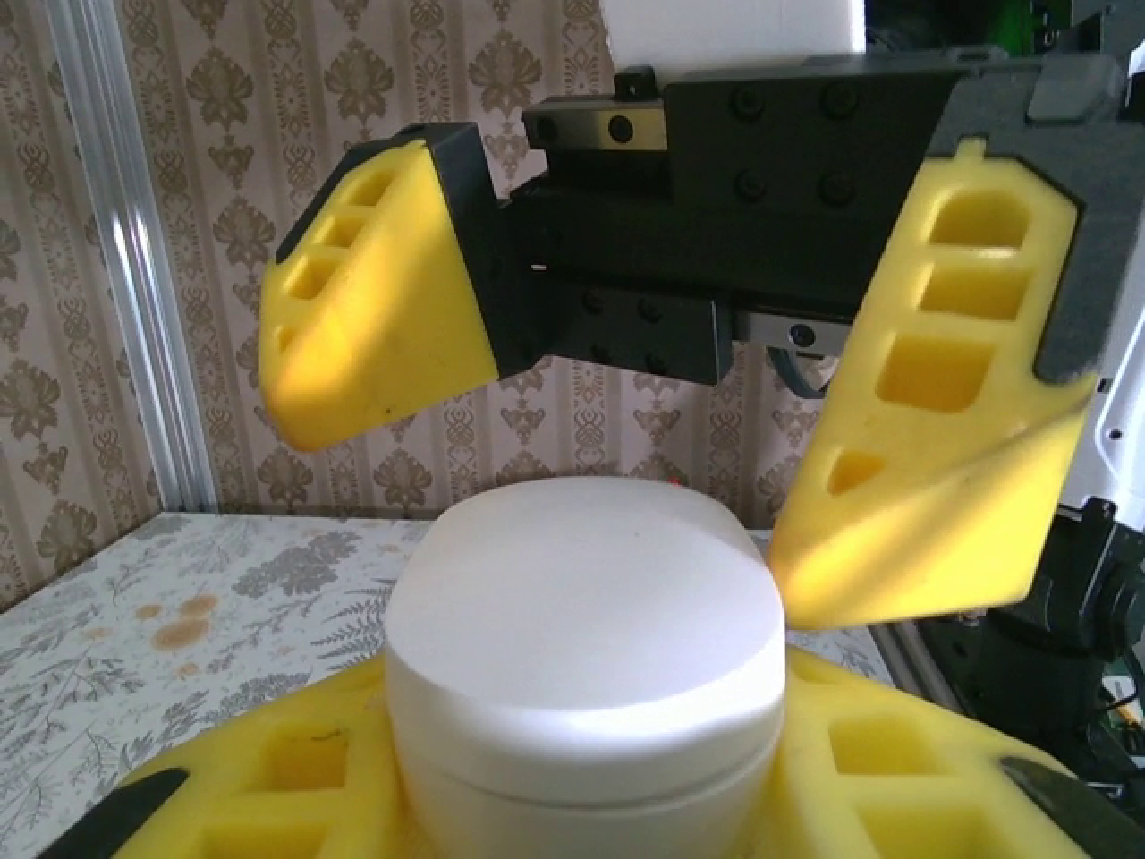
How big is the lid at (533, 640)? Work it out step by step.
True span ≈ 3.4 cm
Edge pixels: (389, 640), (782, 640)
Span in pixels = 782 - 389 = 393 px
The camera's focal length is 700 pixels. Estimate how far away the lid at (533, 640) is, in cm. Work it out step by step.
Distance from the camera = focal length × true span / span in pixels = 700 × 3.4 / 393 = 6.1 cm
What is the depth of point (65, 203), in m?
0.655
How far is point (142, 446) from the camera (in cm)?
75.6
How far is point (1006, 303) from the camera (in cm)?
8.0
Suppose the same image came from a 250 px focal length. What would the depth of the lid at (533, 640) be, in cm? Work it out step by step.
Distance from the camera = focal length × true span / span in pixels = 250 × 3.4 / 393 = 2.2 cm
